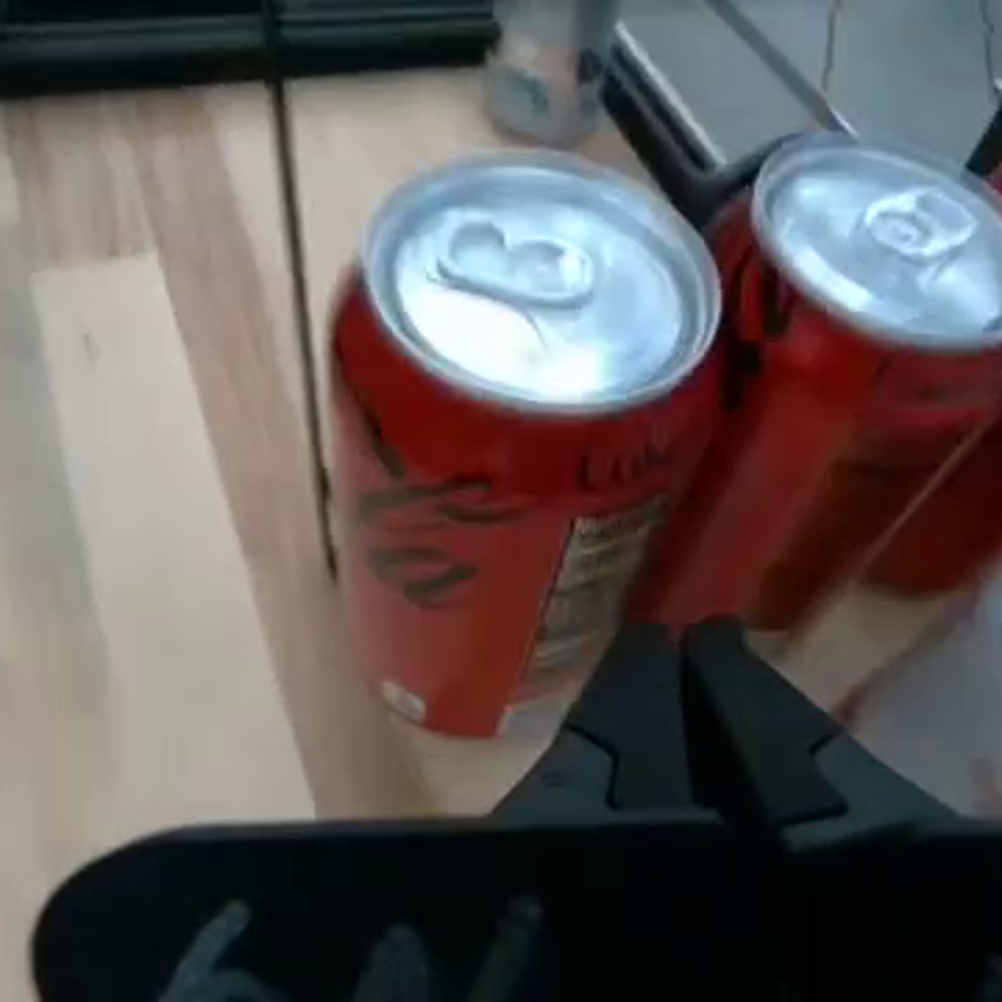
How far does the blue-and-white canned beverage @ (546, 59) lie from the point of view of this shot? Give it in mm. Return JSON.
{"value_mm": 406}
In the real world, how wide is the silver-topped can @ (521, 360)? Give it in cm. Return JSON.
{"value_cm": 6.2}
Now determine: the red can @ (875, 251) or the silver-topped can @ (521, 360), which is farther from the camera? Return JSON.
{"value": "red can"}
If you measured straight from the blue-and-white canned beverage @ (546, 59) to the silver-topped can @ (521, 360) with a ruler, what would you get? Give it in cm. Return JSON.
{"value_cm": 33.1}
